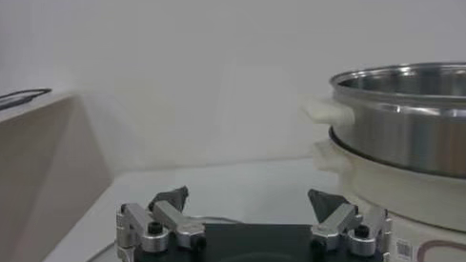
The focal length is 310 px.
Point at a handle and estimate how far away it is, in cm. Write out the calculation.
Location: (326, 111)
Edges: (305, 112), (353, 112)
Size in the image = 353 - 305 = 48 px
Real size ≈ 5.5 cm
Depth = focal length · real size / size in the image = 310 · 5.5 / 48 = 35.5 cm
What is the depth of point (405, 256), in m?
0.32
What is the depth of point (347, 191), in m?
0.38
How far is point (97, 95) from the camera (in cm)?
70.1
